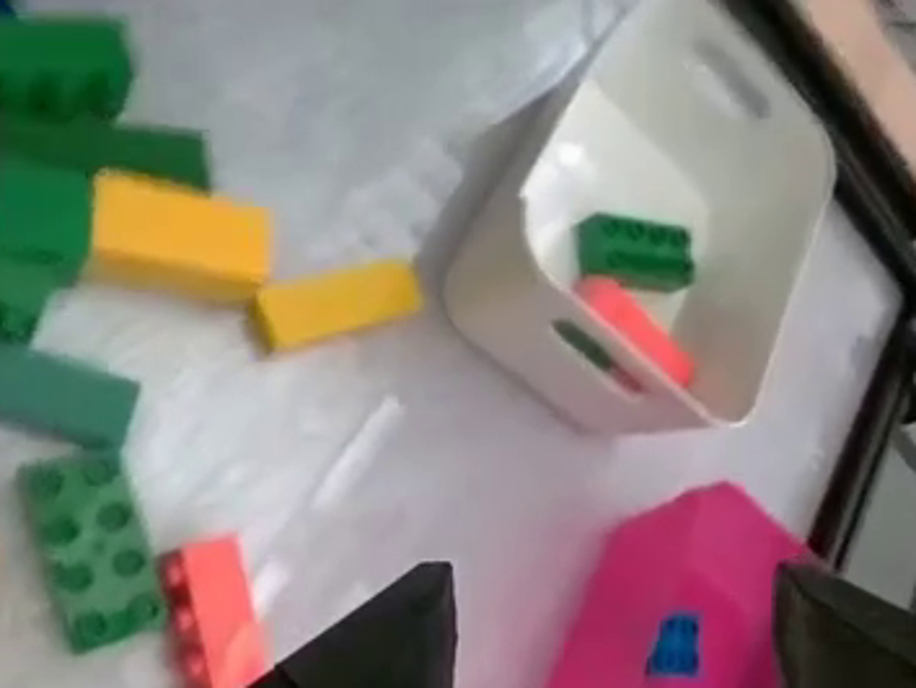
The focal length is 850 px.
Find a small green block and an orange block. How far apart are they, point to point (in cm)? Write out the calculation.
Small green block: pixel (76, 490), depth ≈ 27.6 cm
Orange block: pixel (216, 622), depth ≈ 28.5 cm
Offset in the image plane ≈ 6.2 cm
Depth offset = 28.5 - 27.6 = 0.9 cm
Distance = sqrt(offset in the image plane^2 + depth offset^2) = sqrt(6.2^2 + 0.9^2) = 6.3 cm
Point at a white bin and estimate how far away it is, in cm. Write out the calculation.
Location: (681, 140)
Edge pixels: (556, 408), (768, 62)
Apparent size = sqrt((768 - 556)^2 + (408 - 62)^2) = 406 px
Physical size ≈ 20.9 cm
Depth = focal length * physical size / apparent size = 850 * 20.9 / 406 = 43.8 cm
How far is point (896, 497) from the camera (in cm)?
202.1
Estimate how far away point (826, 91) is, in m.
0.582
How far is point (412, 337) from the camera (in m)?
0.380
